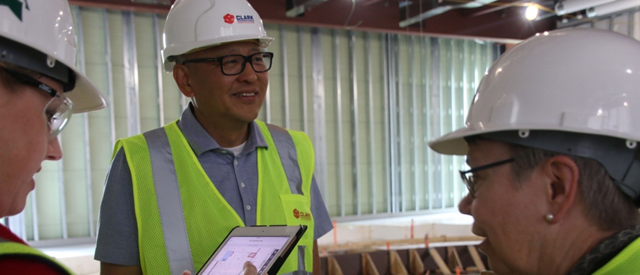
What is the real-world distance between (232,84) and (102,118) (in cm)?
855

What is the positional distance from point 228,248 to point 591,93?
4.45 ft

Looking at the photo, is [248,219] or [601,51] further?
[248,219]

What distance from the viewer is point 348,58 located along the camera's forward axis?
12.8m

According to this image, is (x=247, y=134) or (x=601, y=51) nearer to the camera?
(x=601, y=51)

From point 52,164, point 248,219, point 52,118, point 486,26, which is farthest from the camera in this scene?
point 486,26

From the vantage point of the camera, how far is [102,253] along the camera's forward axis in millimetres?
2184

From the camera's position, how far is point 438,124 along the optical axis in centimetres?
1396

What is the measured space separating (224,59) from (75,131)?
8520 millimetres

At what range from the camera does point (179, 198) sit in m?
2.32

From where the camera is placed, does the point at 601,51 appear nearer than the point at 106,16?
Yes

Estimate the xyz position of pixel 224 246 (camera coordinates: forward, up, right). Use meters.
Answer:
(2.13, -0.41, -0.36)

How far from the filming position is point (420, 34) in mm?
12213

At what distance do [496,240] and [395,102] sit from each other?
1206 cm

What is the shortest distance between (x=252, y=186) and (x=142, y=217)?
1.57ft

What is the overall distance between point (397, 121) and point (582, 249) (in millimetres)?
12195

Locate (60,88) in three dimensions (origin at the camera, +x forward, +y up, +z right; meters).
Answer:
(1.31, 0.11, -0.60)

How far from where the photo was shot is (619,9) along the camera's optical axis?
10.9m

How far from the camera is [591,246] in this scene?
1.40 m

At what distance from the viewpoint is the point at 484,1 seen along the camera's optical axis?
1085cm

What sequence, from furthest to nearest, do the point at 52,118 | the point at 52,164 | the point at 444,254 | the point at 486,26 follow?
the point at 486,26, the point at 52,164, the point at 444,254, the point at 52,118

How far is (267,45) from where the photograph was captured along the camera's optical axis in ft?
8.86

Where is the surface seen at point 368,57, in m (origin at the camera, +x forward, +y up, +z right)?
(13.00, 1.85, 1.13)
